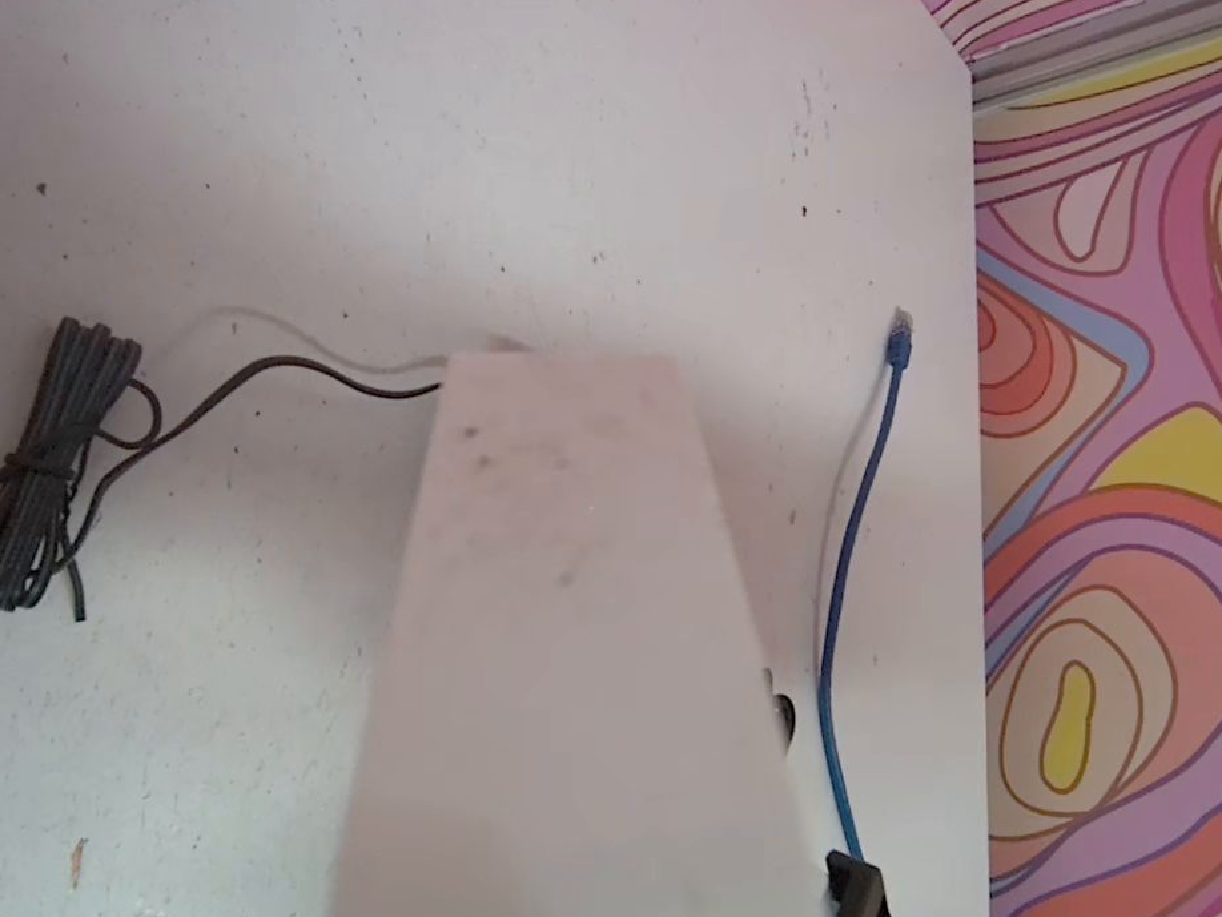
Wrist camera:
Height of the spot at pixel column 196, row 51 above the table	0.0 cm.
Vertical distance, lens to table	22.1 cm.
